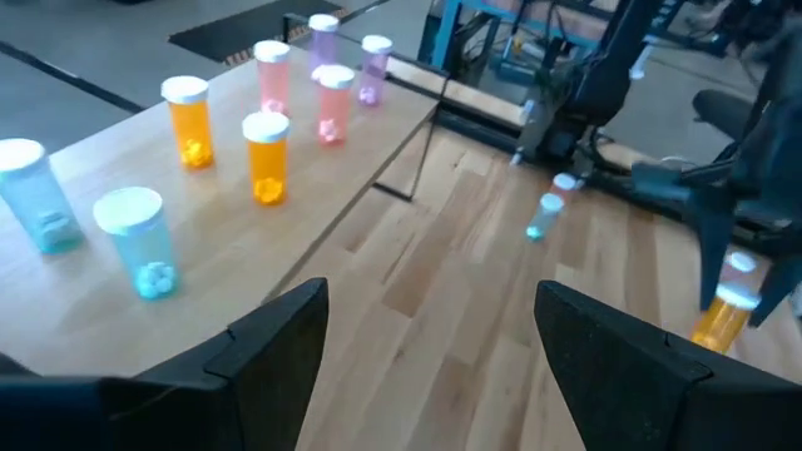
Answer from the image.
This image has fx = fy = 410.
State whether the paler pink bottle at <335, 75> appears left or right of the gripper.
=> left
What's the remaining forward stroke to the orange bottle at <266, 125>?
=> 15.9 centimetres
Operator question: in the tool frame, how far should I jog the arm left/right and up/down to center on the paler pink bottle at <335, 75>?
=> left by 6.5 centimetres, up by 6.0 centimetres
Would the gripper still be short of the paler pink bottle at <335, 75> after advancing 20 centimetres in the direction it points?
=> yep
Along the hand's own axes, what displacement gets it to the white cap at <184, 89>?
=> left by 15.4 centimetres, up by 5.1 centimetres, forward by 18.2 centimetres
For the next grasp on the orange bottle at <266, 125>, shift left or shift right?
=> left
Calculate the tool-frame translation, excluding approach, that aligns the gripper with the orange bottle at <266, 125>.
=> left by 9.5 centimetres, up by 3.0 centimetres
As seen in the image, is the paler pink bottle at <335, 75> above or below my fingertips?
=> above
